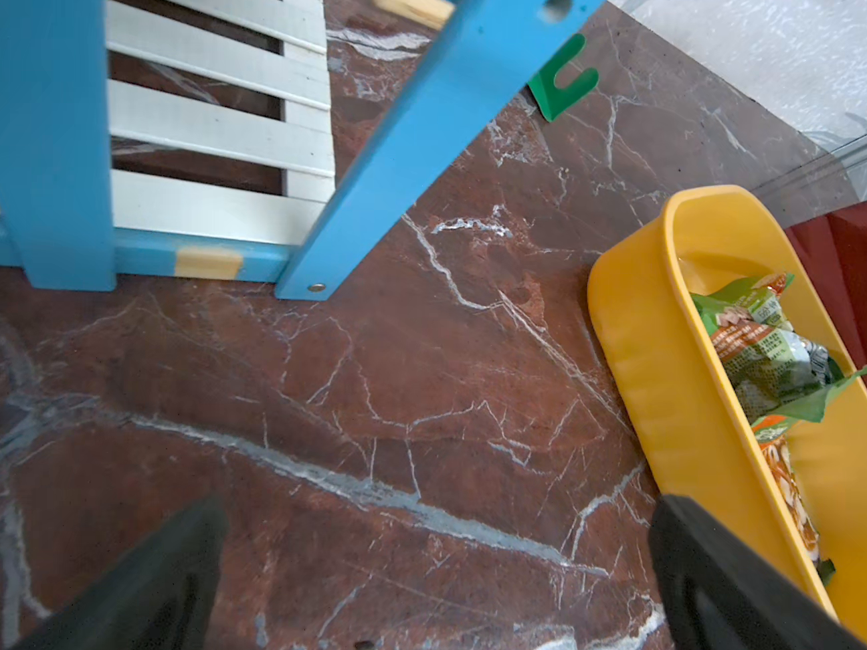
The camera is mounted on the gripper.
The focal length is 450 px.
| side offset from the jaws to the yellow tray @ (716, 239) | 20 centimetres to the right. |
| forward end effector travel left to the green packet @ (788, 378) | 14 centimetres. |
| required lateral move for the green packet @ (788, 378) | Right. |
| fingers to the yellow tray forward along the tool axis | 23 centimetres. |
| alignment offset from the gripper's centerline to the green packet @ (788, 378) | 20 centimetres to the right, then 8 centimetres down. |
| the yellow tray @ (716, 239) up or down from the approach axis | Down. |
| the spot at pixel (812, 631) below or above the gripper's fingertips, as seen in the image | Below. |
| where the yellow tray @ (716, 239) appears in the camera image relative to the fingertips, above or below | Above. |
